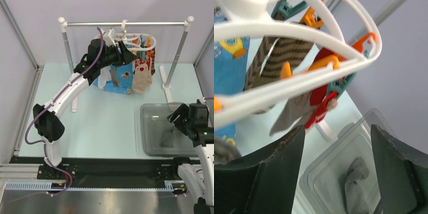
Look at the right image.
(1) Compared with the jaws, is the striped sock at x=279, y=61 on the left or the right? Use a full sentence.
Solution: To center on the striped sock at x=279, y=61, the arm must translate left.
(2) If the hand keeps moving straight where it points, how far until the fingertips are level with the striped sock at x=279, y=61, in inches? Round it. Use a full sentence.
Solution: The forward distance from the fingertips along the gripper's axis to the striped sock at x=279, y=61 is 6 inches.
